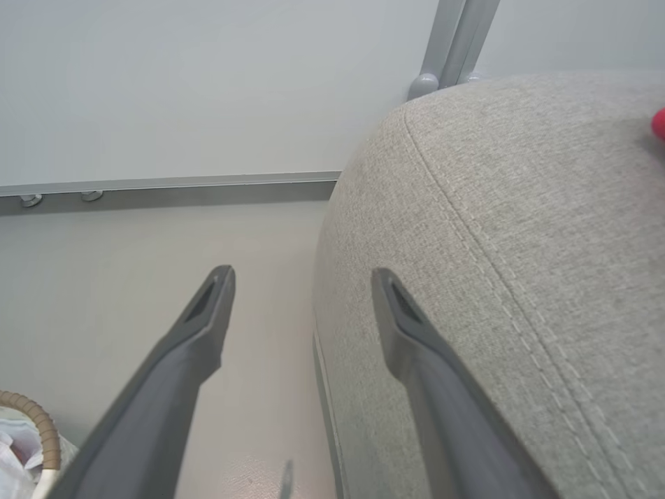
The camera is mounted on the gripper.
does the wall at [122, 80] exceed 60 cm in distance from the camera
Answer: no
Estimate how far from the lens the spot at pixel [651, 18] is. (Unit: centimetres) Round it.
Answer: 49 cm
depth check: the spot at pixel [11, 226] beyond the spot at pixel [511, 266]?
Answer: yes
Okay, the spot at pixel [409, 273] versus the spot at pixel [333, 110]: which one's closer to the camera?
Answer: the spot at pixel [409, 273]
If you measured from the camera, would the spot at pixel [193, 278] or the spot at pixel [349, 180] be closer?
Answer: the spot at pixel [349, 180]
